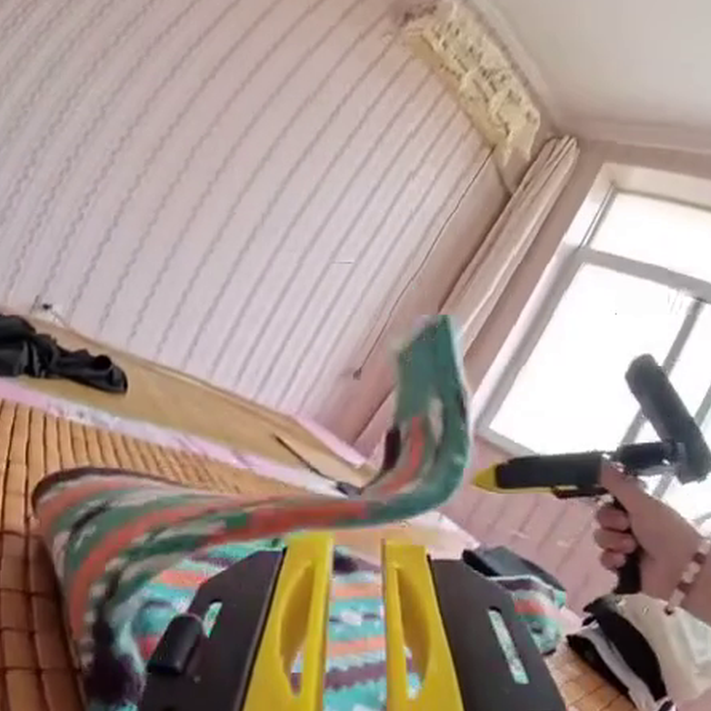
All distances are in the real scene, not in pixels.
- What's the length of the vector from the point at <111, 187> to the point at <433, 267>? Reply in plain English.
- Measured point to point, the point at <111, 187> and the point at <433, 267> are 146.7 centimeters apart.
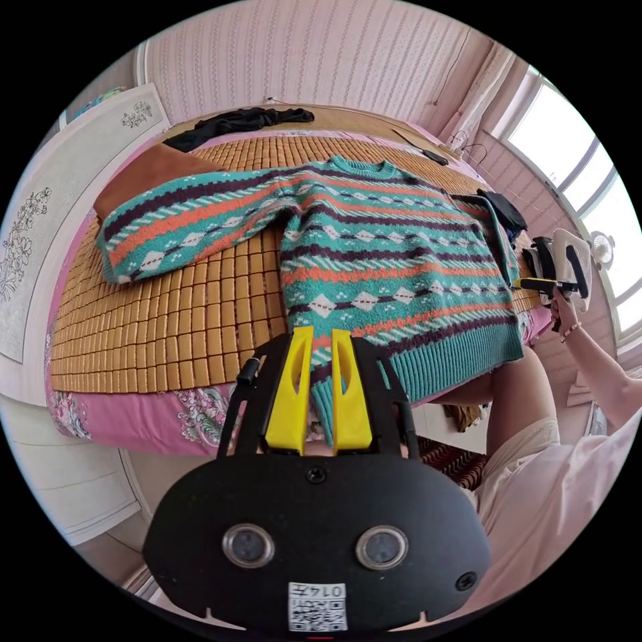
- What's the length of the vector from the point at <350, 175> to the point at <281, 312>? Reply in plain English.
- Measured point to point, the point at <350, 175> and the point at <281, 312> are 37.8 centimeters apart.
